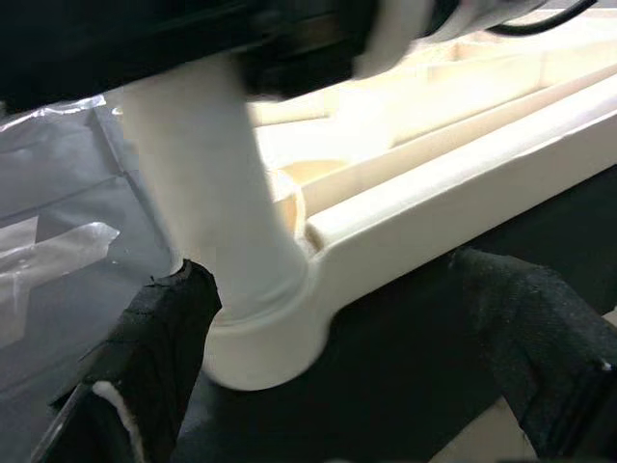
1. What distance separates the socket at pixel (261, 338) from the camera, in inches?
5.8 inches
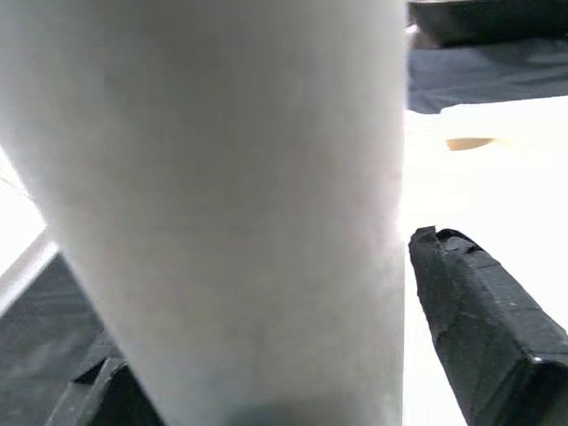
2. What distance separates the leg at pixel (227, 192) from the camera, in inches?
1.9 inches
